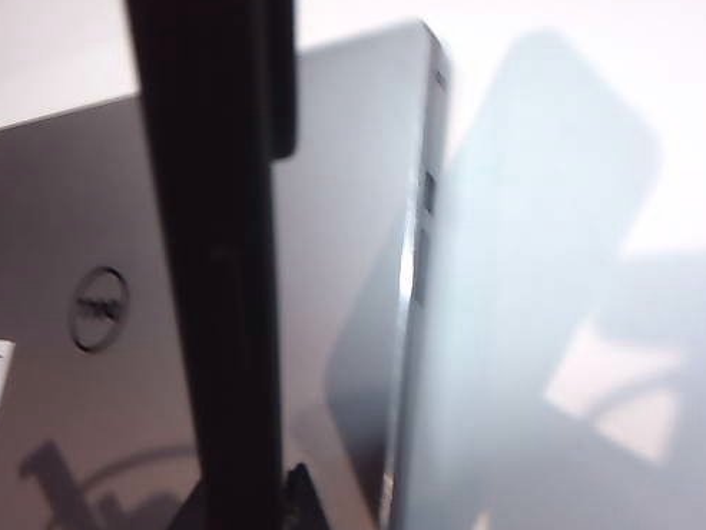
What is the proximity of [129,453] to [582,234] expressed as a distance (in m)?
0.194

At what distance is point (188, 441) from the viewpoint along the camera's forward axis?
0.252 meters

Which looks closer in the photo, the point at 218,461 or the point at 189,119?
the point at 189,119

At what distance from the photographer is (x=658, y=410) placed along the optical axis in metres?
0.188

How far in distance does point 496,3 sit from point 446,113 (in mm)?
47

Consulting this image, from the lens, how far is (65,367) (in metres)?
0.304

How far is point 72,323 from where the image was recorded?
0.309m

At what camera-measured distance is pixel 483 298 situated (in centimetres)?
22.3

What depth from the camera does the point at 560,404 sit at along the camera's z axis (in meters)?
0.202

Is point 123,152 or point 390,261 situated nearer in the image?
point 390,261

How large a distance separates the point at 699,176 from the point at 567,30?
0.071 m

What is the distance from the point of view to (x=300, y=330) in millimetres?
237

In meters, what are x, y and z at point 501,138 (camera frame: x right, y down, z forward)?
(0.053, -0.045, 0.234)

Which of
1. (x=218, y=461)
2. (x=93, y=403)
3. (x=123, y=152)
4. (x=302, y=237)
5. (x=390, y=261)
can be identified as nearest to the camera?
(x=218, y=461)

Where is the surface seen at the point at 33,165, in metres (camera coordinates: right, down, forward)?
(-0.185, -0.058, 0.368)

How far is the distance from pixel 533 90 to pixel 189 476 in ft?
0.622

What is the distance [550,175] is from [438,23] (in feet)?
0.278

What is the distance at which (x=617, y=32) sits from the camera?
0.220 meters

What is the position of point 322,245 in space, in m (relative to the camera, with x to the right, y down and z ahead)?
(-0.011, -0.007, 0.240)

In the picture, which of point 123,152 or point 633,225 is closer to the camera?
point 633,225

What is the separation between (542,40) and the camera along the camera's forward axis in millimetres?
235

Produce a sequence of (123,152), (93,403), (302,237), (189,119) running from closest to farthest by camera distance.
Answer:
1. (189,119)
2. (302,237)
3. (93,403)
4. (123,152)

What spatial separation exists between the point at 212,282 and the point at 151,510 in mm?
222
